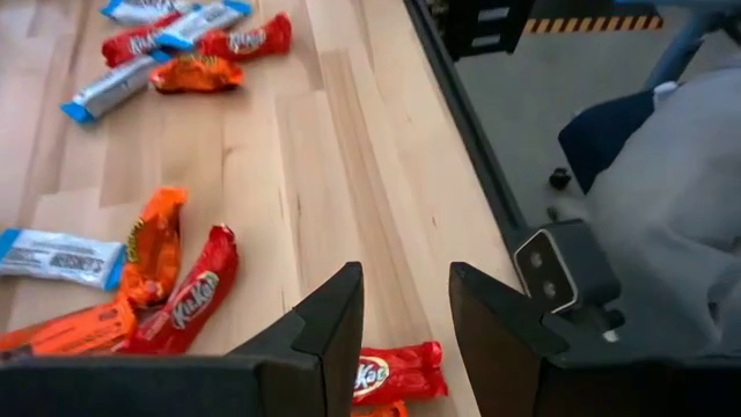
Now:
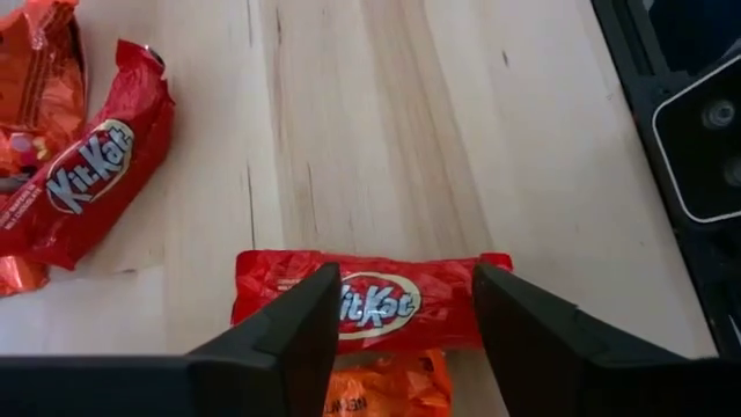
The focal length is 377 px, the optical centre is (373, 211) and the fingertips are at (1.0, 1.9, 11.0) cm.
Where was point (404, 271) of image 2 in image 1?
[379, 354]
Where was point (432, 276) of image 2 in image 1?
[395, 356]
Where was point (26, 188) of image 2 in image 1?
[160, 314]
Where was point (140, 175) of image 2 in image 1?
[216, 301]
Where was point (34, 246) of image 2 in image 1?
[158, 350]
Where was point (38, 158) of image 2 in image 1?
[158, 294]
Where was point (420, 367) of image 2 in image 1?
[391, 414]
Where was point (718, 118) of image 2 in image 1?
[537, 261]
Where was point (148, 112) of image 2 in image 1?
[226, 265]
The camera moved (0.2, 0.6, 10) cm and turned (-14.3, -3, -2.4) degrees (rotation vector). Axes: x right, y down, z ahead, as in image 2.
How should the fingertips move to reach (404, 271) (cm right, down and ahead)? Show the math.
In image 1: (379, 354)
Lens distortion: small
With the camera's turn undone = (379, 354) rotated by (14.3, 3, 2.4) degrees = (394, 254)
Parallax in y = 254 - 271 = -17 px
Pixels from centre = 254 - 211 = 43 px
Depth = (focal length * move down - pixels from centre * move ahead) / parallax = (377 * 0.6 - 43 * 10) / (-17) = (226.2 - 430) / (-17) = -203.8 / (-17) = 12.0 cm
Right of the camera = (x - centre x) * depth / focal length = (404 - 373) * 12.0 / 377 = 1.0 cm
Down from the camera = (y - centre y) * depth / focal length = (271 - 211) * 12.0 / 377 = 1.9 cm
From the fingertips = (right, down, depth) - fingertips = (1.0, 1.9, 12.0) - (1.0, 1.9, 11.0) = (0.0, 0.0, 1.0) cm
Is that point where the fingertips would close? maybe
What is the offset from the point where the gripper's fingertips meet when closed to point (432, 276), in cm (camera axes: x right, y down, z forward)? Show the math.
In image 1: (395, 356)
Lens distortion: small
With the camera's turn undone = (395, 356) rotated by (14.3, 3, 2.4) degrees = (409, 257)
Parallax in x = 409 - 432 = -23 px
Pixels from centre = 409 - 373 = 36 px
Depth = (focal length * move right - pixels from centre * move ahead) / parallax = (377 * 0.2 - 36 * 10) / (-23) = (75.4 - 360) / (-23) = -284.6 / (-23) = 12.4 cm
Right of the camera = (x - centre x) * depth / focal length = (432 - 373) * 12.4 / 377 = 1.9 cm
Down from the camera = (y - centre y) * depth / focal length = (276 - 211) * 12.4 / 377 = 2.1 cm
From the fingertips = (right, down, depth) - fingertips = (1.9, 2.1, 12.4) - (1.0, 1.9, 11.0) = (0.9, 0.2, 1.4) cm
Is that point where the fingertips would close? maybe
